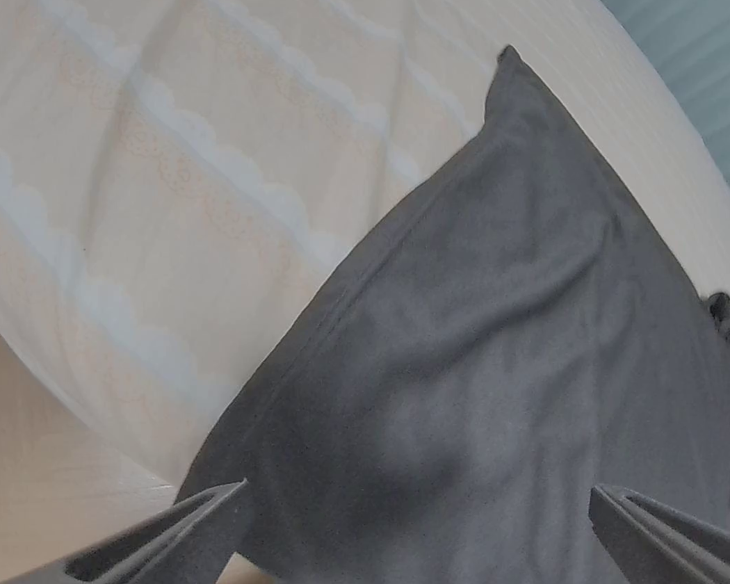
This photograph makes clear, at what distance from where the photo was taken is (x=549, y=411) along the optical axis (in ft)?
0.60

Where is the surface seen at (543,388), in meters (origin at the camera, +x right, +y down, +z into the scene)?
(0.100, 0.055, 0.184)

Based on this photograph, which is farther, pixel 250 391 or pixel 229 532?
pixel 250 391

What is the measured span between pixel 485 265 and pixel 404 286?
2.20 inches

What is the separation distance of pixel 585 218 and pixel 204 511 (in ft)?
0.99

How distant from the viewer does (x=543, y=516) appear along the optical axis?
161mm

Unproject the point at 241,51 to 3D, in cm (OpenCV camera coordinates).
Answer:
(-7.0, -13.1, 17.6)

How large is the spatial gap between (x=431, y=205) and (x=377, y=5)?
18.6 centimetres

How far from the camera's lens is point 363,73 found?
0.21 meters

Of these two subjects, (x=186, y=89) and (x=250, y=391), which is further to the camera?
(x=186, y=89)

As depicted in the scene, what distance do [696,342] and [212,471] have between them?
481mm

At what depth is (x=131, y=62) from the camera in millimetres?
147

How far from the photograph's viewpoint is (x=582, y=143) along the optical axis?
296mm

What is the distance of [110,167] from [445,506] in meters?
0.21

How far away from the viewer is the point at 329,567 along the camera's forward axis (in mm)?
122

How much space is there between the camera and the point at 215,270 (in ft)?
0.46

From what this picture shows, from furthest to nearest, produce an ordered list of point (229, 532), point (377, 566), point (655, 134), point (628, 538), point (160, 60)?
point (655, 134) > point (160, 60) > point (377, 566) > point (229, 532) > point (628, 538)

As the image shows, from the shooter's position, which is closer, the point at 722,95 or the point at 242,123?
the point at 242,123

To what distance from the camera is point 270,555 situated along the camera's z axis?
0.387ft

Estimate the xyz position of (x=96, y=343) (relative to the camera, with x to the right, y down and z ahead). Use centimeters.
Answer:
(-10.3, 1.8, 12.2)

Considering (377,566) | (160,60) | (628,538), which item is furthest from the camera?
(160,60)

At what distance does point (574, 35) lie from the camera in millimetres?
466

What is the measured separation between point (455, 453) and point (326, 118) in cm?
18.1
